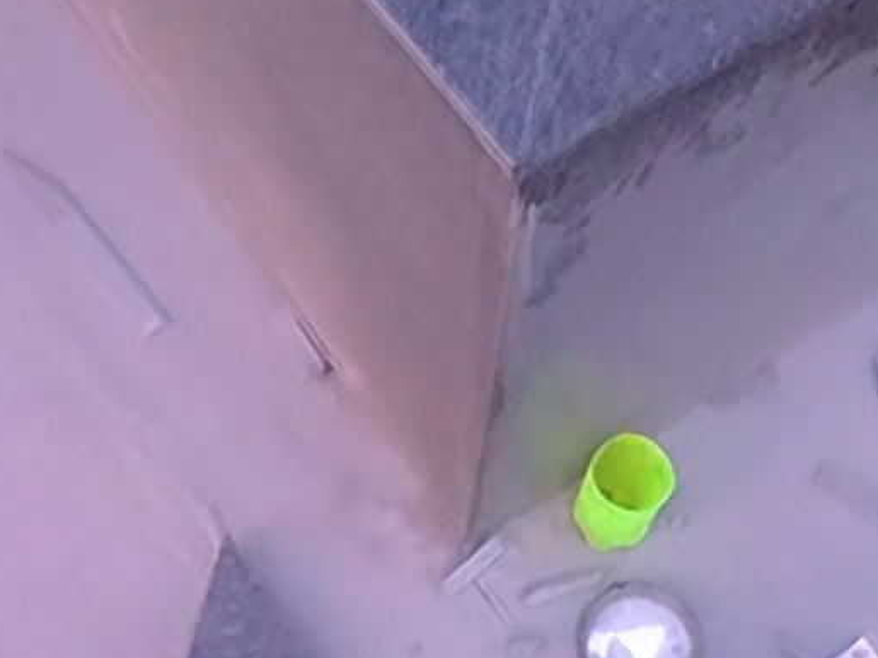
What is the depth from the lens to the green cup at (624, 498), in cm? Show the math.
Edge pixels: (655, 441), (587, 544)
Real span across the view ≈ 8.5 cm
Apparent span = √((655 − 587)² + (544 − 441)²) = 123 px
Focal length ≈ 1210 px
Distance from the camera = focal length × real span ÷ apparent span = 1210 × 8.5 ÷ 123 = 83.6 cm
